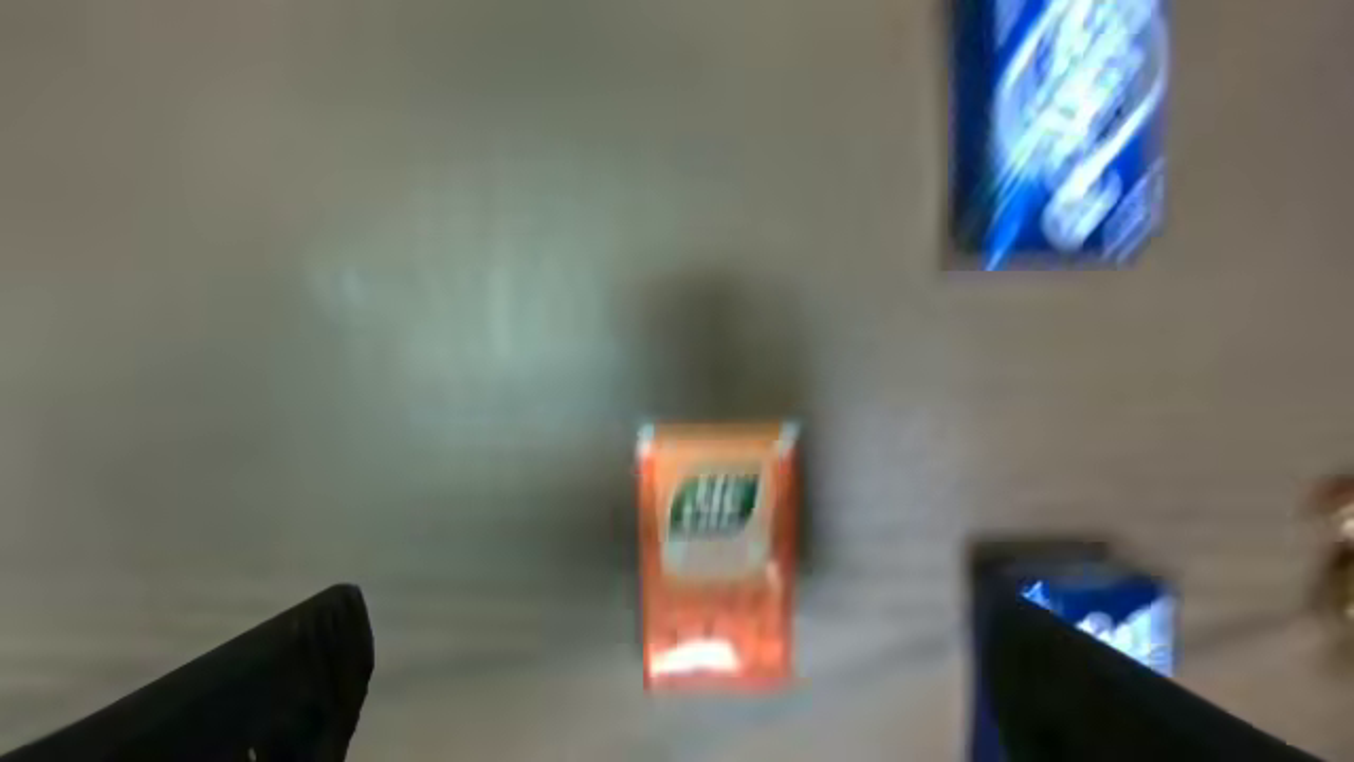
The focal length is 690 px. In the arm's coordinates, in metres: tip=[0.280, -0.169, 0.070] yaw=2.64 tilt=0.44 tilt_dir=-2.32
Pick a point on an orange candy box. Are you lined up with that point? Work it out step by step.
Orange candy box: at (718, 555)
Spot straight below the gripper: (651, 528)
Offset right in the image ~ 0.016 m
Offset up in the image ~ -0.006 m
Image right, in the arm's axes = (cos(yaw), sin(yaw)) = (cos(2.64), sin(2.64)) = (-0.877, 0.481)
Image up, in the arm's axes = (-sin(yaw), cos(yaw)) = (-0.481, -0.877)
Move = offset right * image right + offset up * image up = 0.016 * (-0.877, 0.481) + (-0.006) * (-0.481, -0.877) = (-0.011, 0.013) m
Target = tip + move = (0.280, -0.169) + (-0.011, 0.013) = (0.269, -0.156) m
Length of the move = sqrt((-0.011)**2 + 0.013**2) = 0.017 m
Lined up (within 0.02 m)? 0.017 < 0.02, so yes
